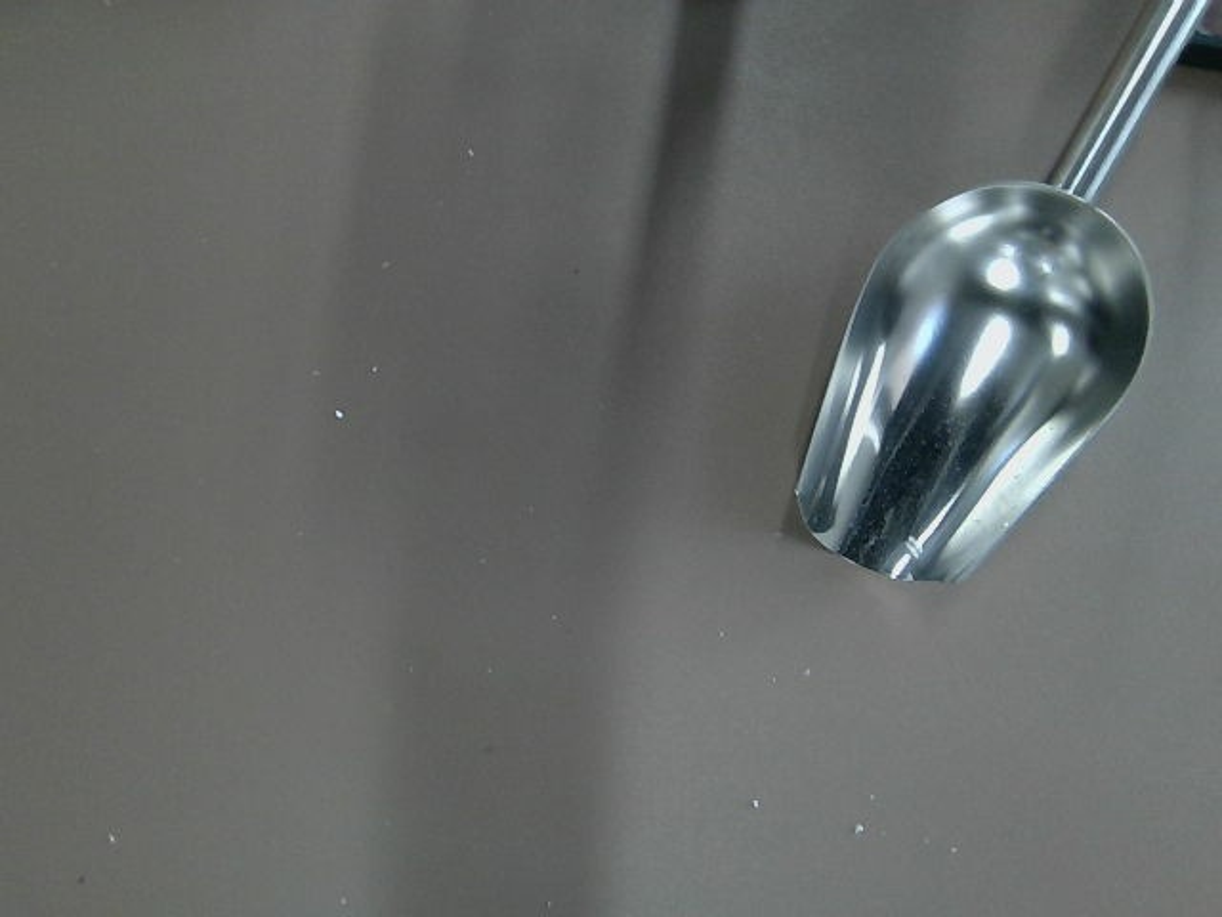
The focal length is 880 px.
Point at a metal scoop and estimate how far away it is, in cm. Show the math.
Pixel: (974, 384)
Opposite edges: (935, 206), (1134, 376)
Size in the image = √((1134 − 935)² + (376 − 206)²) = 262 px
Real size ≈ 9.0 cm
Distance from the camera = focal length × real size ÷ size in the image = 880 × 9.0 ÷ 262 = 30.2 cm
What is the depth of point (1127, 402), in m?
0.336
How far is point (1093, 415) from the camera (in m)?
0.309
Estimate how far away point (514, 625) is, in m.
0.350
